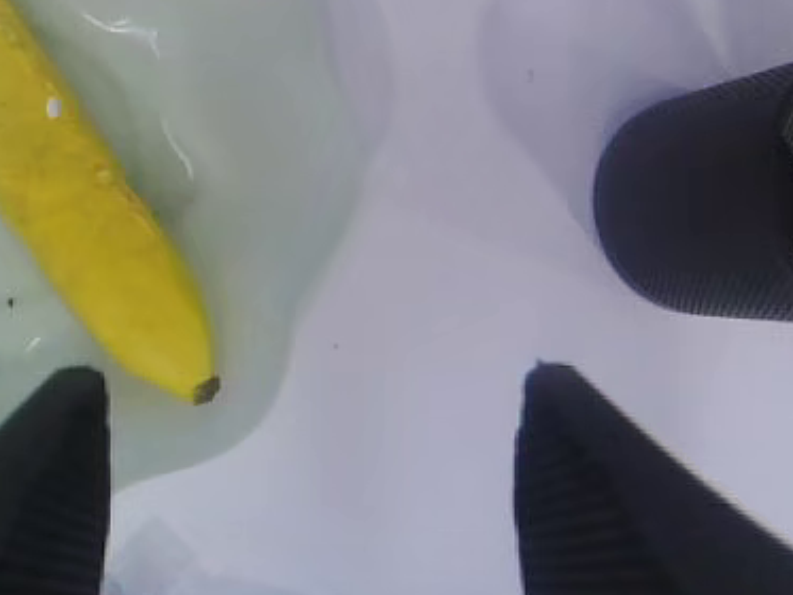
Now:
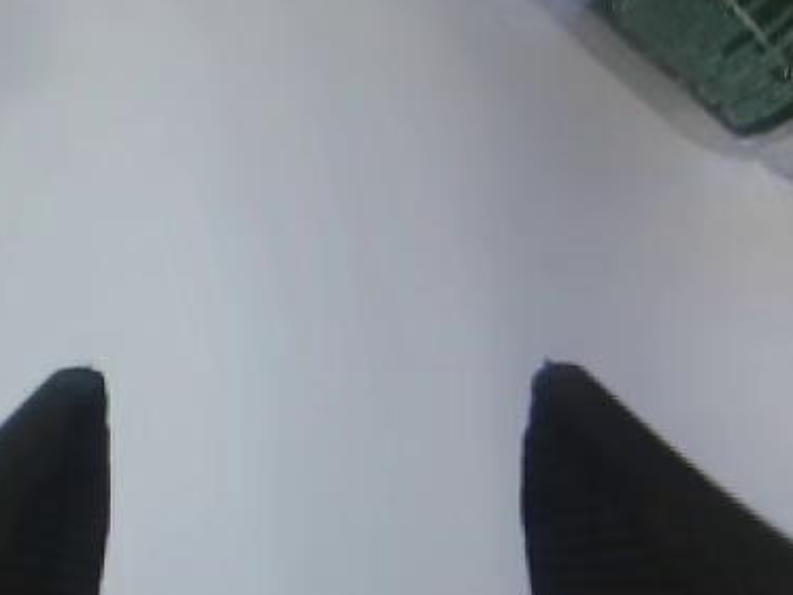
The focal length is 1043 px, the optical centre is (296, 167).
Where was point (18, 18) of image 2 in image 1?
out of view
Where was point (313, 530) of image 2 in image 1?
out of view
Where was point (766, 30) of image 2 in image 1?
out of view
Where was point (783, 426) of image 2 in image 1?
out of view
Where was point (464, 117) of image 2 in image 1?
out of view
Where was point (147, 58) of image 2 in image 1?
out of view
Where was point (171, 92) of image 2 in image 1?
out of view
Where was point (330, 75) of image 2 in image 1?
out of view
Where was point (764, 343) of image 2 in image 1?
out of view
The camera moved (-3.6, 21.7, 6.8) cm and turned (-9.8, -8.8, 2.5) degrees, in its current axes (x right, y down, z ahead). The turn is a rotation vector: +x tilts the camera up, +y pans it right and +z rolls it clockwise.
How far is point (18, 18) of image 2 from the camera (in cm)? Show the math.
Match in image 1: out of view, so can't triangulate
Depth by eye ≈ 29.5 cm
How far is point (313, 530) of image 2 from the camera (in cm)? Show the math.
Match in image 1: out of view, so can't triangulate
Depth by eye ≈ 30.3 cm
